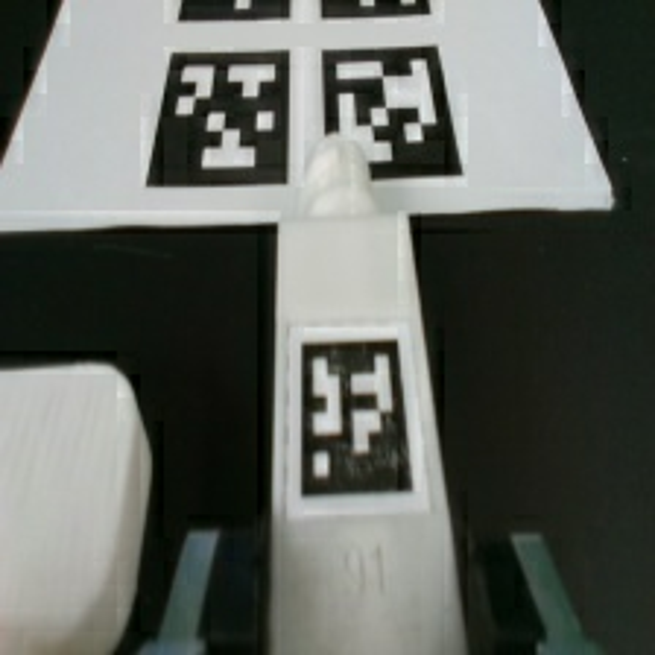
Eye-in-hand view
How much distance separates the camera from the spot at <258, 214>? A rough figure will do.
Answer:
153 millimeters
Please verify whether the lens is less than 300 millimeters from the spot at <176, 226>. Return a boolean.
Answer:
true
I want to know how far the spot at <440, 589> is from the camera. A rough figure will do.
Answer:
65 millimeters
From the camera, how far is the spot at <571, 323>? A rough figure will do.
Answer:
137 millimeters
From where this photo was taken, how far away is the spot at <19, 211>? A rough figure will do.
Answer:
151 millimeters
